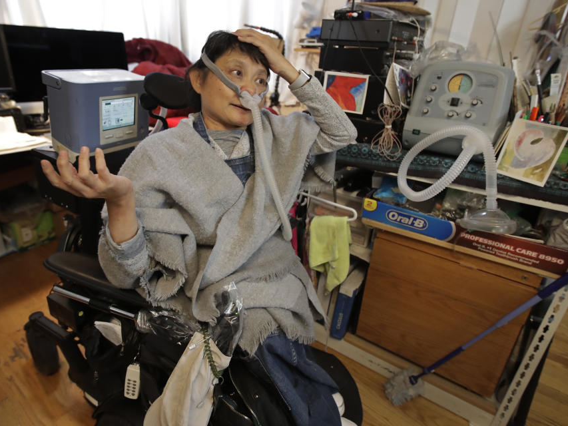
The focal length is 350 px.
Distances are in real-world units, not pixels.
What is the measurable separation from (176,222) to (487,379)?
1.24 metres

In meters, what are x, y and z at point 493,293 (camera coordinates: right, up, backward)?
(0.69, -0.27, -1.17)

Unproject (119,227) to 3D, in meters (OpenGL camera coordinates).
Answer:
(-0.35, -0.03, -0.72)

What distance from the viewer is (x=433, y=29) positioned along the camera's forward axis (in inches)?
67.7

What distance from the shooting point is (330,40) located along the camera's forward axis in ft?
4.31

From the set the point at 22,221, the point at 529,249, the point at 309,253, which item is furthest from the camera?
the point at 22,221

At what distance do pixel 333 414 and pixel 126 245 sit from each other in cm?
66

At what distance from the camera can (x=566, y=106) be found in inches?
42.0

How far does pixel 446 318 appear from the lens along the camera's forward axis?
1283mm

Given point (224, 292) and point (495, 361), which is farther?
point (495, 361)

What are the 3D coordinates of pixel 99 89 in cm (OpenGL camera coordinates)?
(-65, 43, -120)

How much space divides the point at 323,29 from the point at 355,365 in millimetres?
1389

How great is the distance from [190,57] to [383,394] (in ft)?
7.86

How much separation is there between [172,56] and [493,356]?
2.37 meters

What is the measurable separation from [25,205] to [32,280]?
1.56ft

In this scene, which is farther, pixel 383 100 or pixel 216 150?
pixel 383 100

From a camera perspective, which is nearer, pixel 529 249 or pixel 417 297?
pixel 529 249

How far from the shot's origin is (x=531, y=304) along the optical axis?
42.3 inches

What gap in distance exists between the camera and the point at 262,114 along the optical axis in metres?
1.04

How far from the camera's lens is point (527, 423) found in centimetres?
135

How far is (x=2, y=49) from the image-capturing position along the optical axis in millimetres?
1619

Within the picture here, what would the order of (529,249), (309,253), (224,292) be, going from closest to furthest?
(224,292)
(529,249)
(309,253)

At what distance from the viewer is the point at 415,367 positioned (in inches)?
56.7
